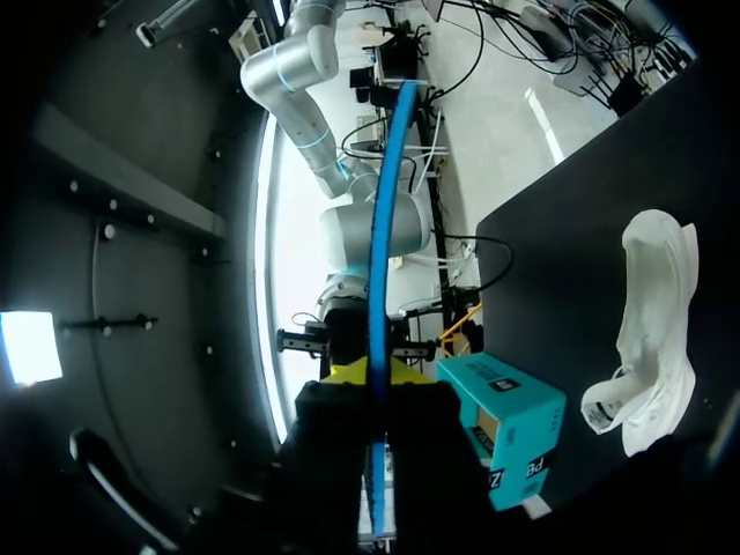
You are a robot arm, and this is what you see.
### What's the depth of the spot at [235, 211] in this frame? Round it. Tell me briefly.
I'd say 10 ft.

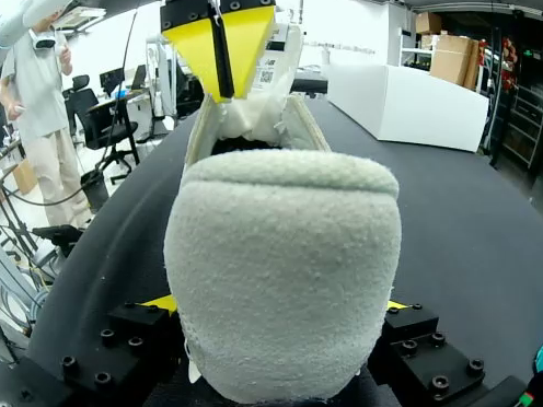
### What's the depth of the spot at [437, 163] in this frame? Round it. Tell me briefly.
I'd say 1 ft.

